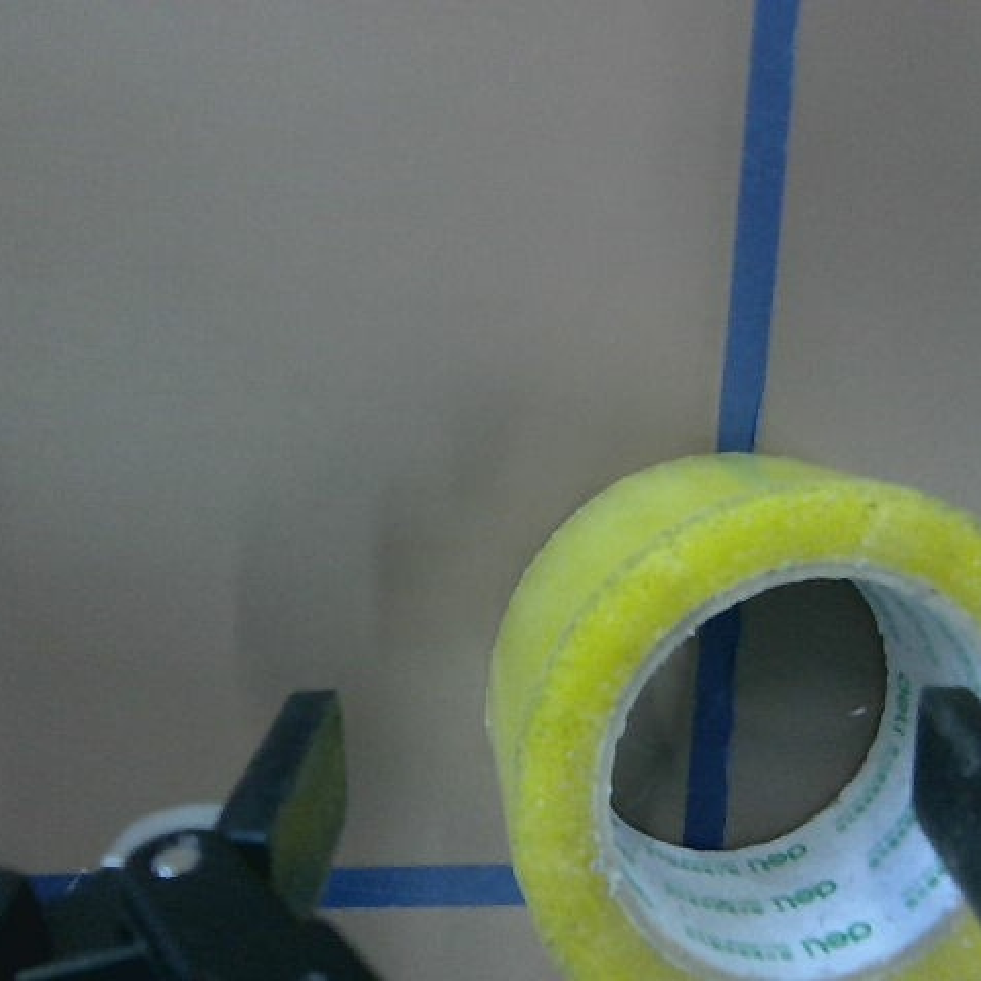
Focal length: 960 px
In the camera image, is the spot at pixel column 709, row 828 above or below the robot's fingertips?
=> The spot at pixel column 709, row 828 appears below the robot's fingertips in the camera image.
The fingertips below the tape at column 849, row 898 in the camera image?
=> No.
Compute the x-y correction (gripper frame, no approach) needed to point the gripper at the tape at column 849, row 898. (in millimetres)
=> Move 48 mm to the right and 54 mm down.
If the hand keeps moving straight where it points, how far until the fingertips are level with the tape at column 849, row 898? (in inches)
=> About 1.2 in.
